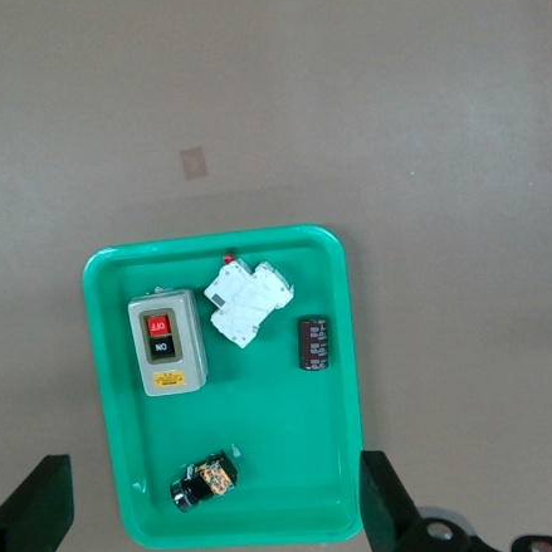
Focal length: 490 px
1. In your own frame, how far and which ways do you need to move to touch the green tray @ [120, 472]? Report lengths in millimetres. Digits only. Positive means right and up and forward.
-128, -176, 340
